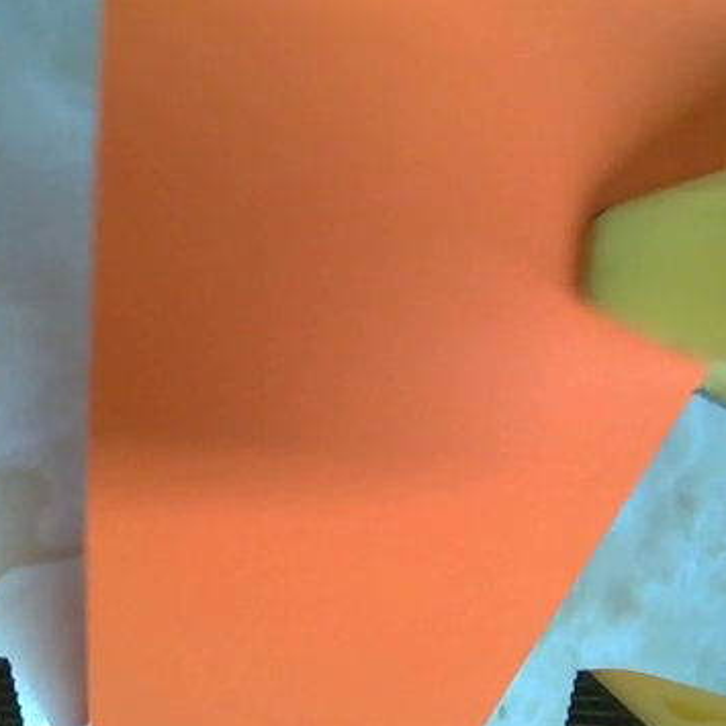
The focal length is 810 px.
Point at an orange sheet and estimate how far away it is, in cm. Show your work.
Location: (371, 432)
Edge pixels: (95, 328), (653, 348)
Size in the image = sqrt((653 - 95)^2 + (348 - 328)^2) = 558 px
Real size: about 8.6 cm
Depth = focal length * real size / size in the image = 810 * 8.6 / 558 = 12.5 cm
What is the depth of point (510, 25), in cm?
10.8
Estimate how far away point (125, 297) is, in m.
0.111
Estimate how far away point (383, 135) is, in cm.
10.9
